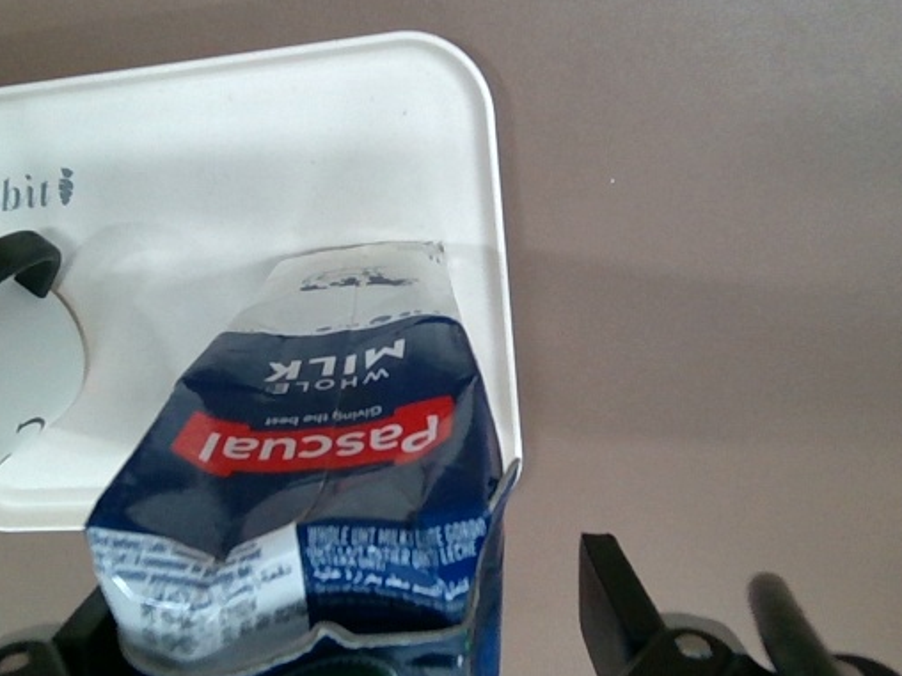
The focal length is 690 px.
sideways and vertical correction to aim the gripper at the carton at pixel (320, 492)? Answer in centimeters. Roughly is fine.
=> I'd say 1 centimetre left and 3 centimetres up.
Quick one: depth of the carton at pixel (320, 492)? Answer in centimeters. Roughly is fine.
=> About 11 centimetres from the camera.
